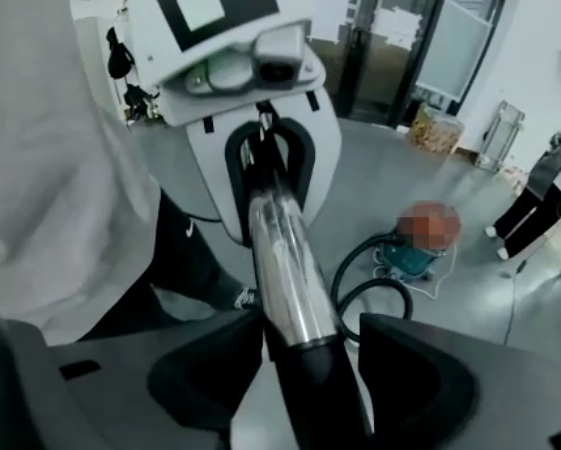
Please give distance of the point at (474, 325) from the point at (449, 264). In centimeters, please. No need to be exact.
Roughly 47 cm.
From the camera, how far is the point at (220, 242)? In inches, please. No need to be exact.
Approximately 48 in.
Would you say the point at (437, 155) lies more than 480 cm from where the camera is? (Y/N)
N
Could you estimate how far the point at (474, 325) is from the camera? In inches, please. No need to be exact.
It's 34 in away.
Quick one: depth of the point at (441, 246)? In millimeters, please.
It's 804 mm away.
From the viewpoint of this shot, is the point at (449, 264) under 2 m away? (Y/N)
Y
